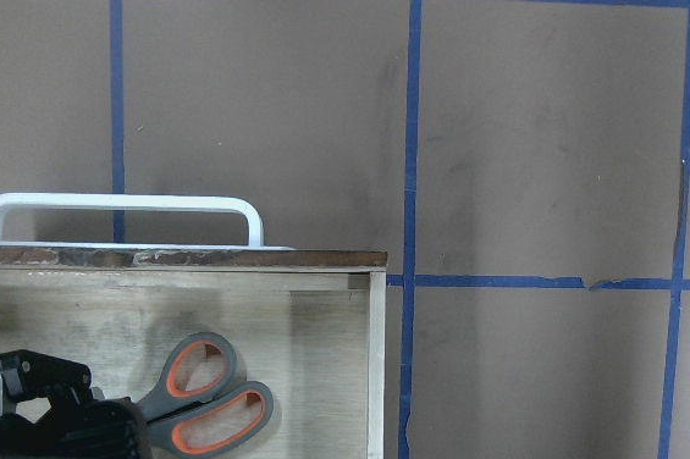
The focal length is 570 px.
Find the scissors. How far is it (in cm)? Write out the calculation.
Location: (197, 390)
Endpoints: (166, 363), (236, 445)
Apparent size = √((236 - 166)² + (445 - 363)²) = 108 px
True size ≈ 7.0 cm
Depth = focal length · true size / apparent size = 570 · 7.0 / 108 = 36.9 cm
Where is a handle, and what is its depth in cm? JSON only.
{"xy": [1, 204], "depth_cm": 33.5}
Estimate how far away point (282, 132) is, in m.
0.47
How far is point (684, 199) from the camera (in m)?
0.49
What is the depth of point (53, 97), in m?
0.46
